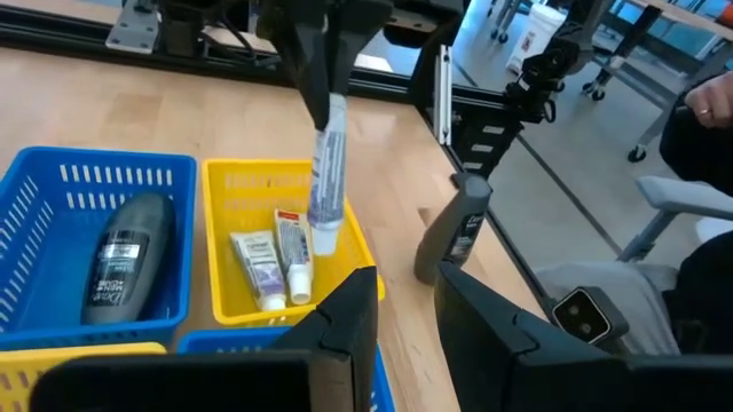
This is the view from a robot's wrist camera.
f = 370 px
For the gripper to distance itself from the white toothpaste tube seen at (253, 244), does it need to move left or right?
Right.

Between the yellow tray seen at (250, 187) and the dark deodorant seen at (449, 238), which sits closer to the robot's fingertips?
The dark deodorant.

